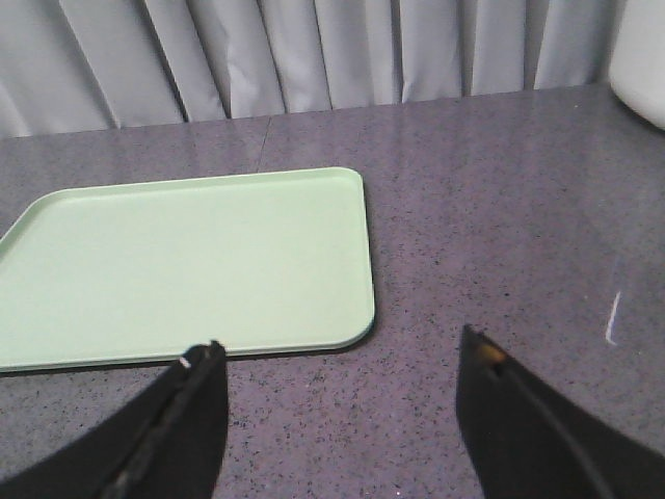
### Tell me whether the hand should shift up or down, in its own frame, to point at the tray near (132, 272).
down

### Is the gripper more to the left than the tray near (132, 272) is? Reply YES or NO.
NO

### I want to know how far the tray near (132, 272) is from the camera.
approximately 18.8 in

